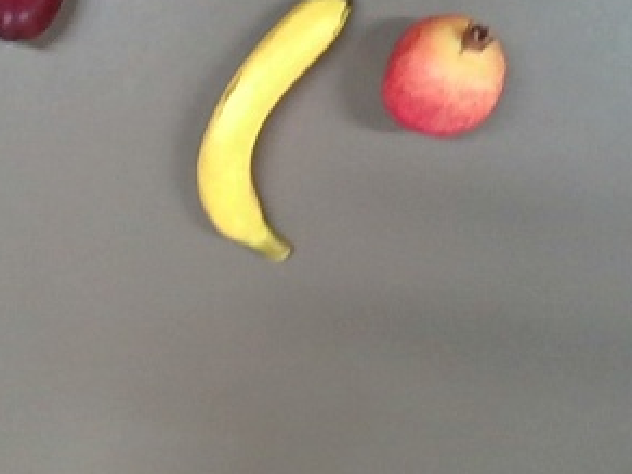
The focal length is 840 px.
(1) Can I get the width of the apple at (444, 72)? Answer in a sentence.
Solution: The breadth of the apple at (444, 72) is about 8cm.
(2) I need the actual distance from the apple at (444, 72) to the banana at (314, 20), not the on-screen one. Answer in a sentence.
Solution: From the apple at (444, 72) to the banana at (314, 20) it is 9cm.
